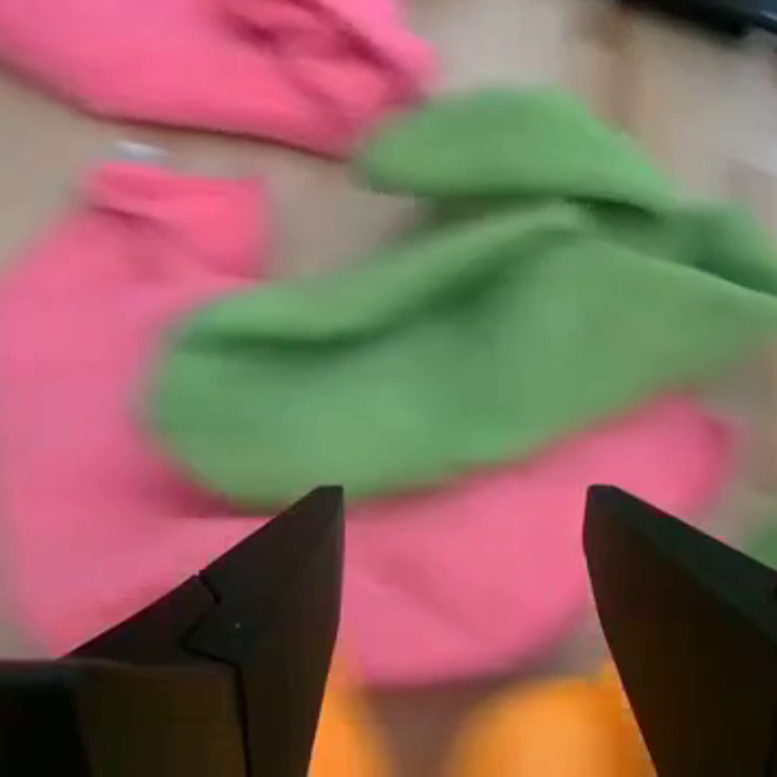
**Can you estimate how long the green fabric near x=575, y=292 is in inches? Digits only.**
7.2

**Can the hand, opened 10 in, get around the green fabric near x=575, y=292? (yes/no)**
yes

**depth of the green fabric near x=575, y=292
Give it in inches. Digits only.**
9.2

**How far apart are the green fabric near x=575, y=292 and the pink towel near x=288, y=72 in real space, point to point in inches? Digits only.**
6.6

**What depth does the camera see the pink towel near x=288, y=72 at in inches? Digits only.**
12.0

